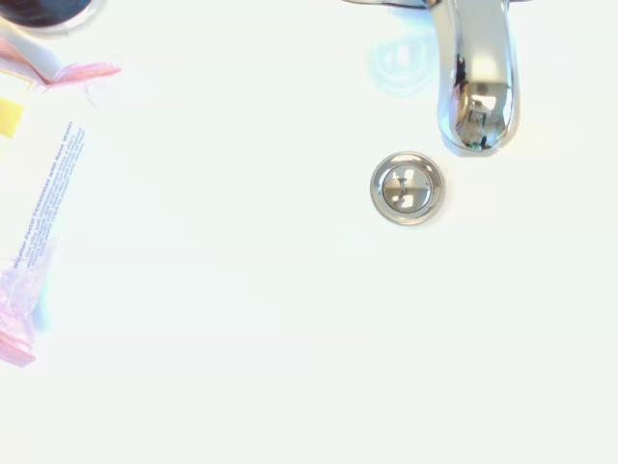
How much distance separates the camera from the drain at (408, 187) in inches? Answer in a sentence.
Relative to the camera, the drain at (408, 187) sits at a depth of 19.3 in.

Give me the depth of the surface at (29, 171). Measure in inches. Answer in a sentence.
The surface at (29, 171) sits 20.2 in from the camera.

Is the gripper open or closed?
I can't tell, because no gripper fingers are clearly visible in the picture.

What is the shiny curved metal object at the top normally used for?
Dispensing water

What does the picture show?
A bright white sink with a chrome faucet and a round metal drain, with a printed white packet with pink parts at the left edge and a dark round object in the top left corner.

